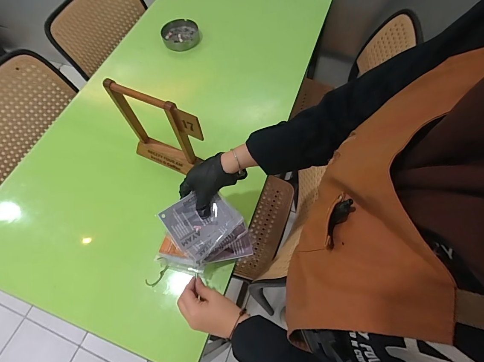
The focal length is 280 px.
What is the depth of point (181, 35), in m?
0.86
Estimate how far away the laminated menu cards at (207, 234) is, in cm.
53.0
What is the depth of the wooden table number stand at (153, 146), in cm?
57.5
